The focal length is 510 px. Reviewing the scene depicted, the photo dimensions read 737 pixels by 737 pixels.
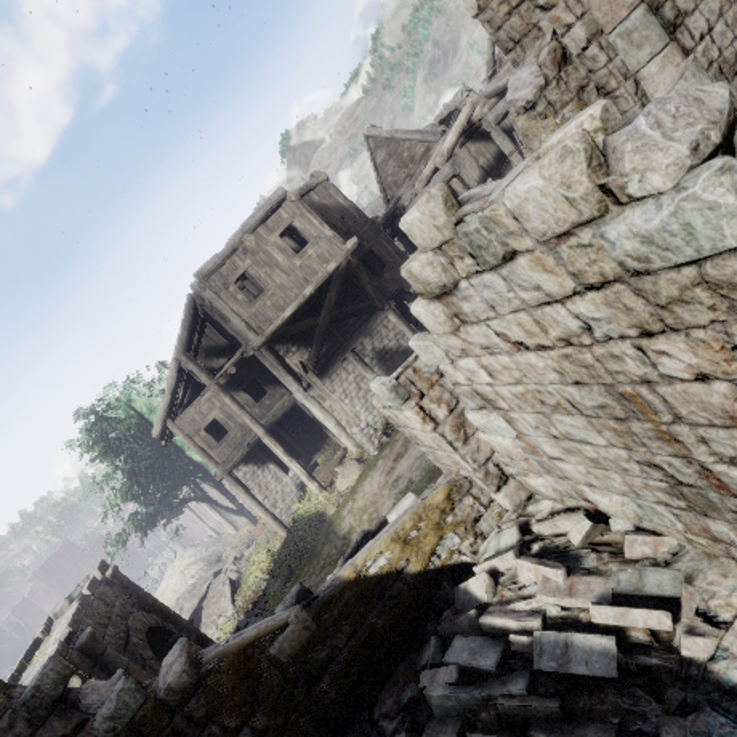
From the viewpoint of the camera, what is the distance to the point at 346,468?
1945 centimetres

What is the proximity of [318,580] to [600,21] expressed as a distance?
14242mm

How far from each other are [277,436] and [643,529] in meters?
23.4

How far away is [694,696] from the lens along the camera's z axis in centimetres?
402

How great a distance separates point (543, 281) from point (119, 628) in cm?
1386

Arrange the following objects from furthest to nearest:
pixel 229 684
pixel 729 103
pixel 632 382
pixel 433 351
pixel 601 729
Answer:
pixel 229 684, pixel 433 351, pixel 601 729, pixel 632 382, pixel 729 103

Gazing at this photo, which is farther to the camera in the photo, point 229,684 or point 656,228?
point 229,684

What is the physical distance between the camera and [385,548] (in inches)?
271

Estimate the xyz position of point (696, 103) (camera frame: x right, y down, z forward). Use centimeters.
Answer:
(147, -118, 250)

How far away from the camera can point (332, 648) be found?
21.5 ft

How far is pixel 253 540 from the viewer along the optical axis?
3090cm

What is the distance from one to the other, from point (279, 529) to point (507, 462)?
17.6m

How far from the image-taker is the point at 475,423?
6.51m

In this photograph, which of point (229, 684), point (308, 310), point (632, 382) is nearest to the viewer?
point (632, 382)

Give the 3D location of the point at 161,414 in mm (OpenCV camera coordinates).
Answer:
(-8855, 1985, 21312)

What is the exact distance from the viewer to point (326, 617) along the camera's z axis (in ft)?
21.4

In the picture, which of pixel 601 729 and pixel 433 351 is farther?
pixel 433 351

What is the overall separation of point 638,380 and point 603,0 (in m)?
6.64

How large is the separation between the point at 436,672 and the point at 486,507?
255cm

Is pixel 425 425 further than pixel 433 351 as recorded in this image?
Yes

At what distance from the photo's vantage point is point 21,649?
64944mm

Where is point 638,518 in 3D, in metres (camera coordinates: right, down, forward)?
(2.83, 1.60, 5.41)

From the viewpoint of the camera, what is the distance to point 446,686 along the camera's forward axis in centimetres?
528
